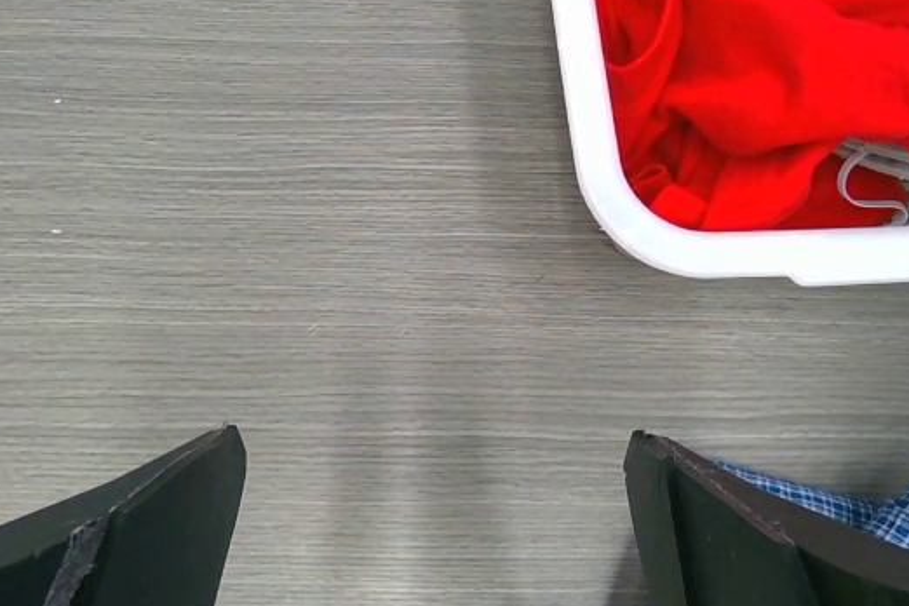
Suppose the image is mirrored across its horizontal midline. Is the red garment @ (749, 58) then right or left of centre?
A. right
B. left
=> A. right
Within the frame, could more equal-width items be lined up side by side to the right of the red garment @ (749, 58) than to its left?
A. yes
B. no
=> B. no
